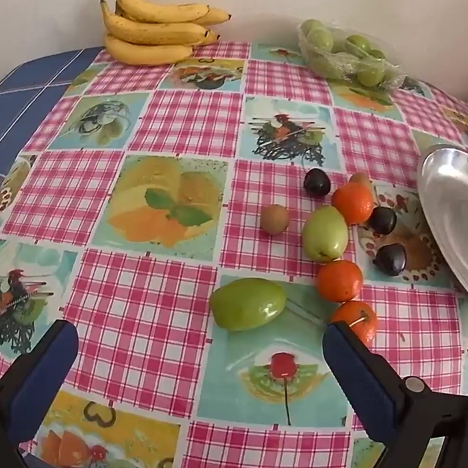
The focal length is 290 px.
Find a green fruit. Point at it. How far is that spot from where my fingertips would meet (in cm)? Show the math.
Where the fingertips would meet: pixel (198, 315), depth ≈ 13.1 cm
Green fruit: pixel (243, 304), depth ≈ 19.3 cm
Forward = object depth - fingertip depth = 19.3 - 13.1 = 6.2 cm
Right of the fingertips ≈ 3.1 cm
Down from the fingertips ≈ 0.9 cm
Distance = √(forward² + right² + down²) = √(6.2² + 3.1² + 0.9²) = 7.0 cm
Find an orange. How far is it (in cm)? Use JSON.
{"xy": [340, 278], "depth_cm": 19.6}
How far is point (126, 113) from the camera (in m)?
0.35
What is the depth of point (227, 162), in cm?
29.6
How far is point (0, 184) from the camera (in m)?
0.32
